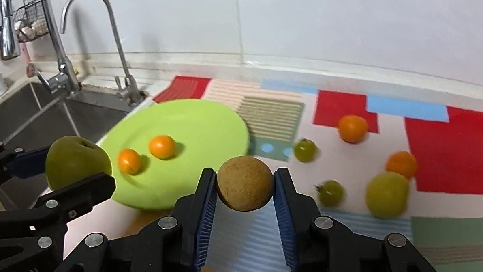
Query: Which way should I push the yellow-green apple to get it farther from the round brown fruit at (244, 184): left or right, from the camera's view?
Result: Right.
Query: Looking from the camera, where would a wedge on the yellow-green apple stop it from drifting sideways into the round brown fruit at (244, 184), left or right?
Result: Left.
Query: If the two objects were slid sideways until they lined up along the camera's line of sight, which would be blocked from view, the round brown fruit at (244, 184) or the yellow-green apple?
Result: The yellow-green apple.
Query: If a flash went off at the camera, which object would its light reach last, the round brown fruit at (244, 184) or the yellow-green apple?
Result: The yellow-green apple.
